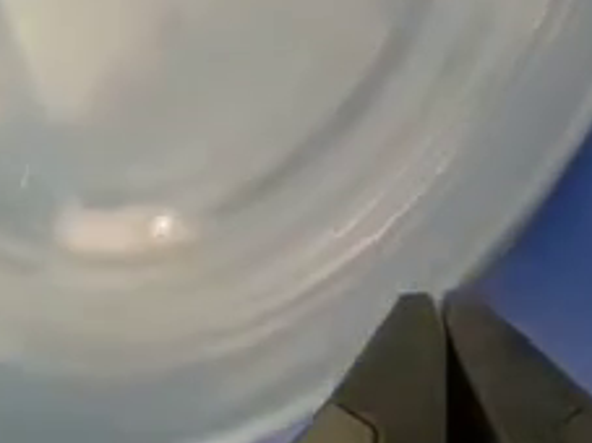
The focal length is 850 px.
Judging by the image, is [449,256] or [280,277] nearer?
[449,256]

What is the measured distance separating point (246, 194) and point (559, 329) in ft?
0.201

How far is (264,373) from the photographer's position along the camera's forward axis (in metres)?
0.154

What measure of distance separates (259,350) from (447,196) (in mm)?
45

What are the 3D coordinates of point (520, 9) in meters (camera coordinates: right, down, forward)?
(0.036, -0.034, 0.132)

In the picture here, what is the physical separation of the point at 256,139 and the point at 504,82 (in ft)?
0.156

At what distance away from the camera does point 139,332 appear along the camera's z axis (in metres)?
0.169

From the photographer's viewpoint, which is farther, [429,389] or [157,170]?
[157,170]

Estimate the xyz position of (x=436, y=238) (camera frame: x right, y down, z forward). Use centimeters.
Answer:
(2.3, 0.3, 13.7)

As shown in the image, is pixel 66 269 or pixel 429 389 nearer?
pixel 429 389

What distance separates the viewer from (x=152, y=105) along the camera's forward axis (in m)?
0.166

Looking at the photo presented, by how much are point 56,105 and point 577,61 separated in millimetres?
104

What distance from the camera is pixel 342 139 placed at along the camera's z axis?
0.150 m

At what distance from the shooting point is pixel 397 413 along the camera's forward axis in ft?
0.239

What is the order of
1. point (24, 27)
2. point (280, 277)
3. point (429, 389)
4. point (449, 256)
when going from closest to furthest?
point (429, 389) → point (449, 256) → point (280, 277) → point (24, 27)

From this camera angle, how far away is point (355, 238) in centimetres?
14.8

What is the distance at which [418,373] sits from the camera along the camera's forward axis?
0.081 m

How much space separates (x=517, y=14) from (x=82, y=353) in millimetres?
107

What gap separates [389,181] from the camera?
0.146 metres

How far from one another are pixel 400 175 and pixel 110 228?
63mm

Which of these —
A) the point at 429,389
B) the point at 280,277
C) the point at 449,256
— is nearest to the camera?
the point at 429,389

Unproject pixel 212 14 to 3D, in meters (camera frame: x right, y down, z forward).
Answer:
(-0.015, -0.039, 0.158)

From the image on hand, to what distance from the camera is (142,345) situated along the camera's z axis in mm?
168
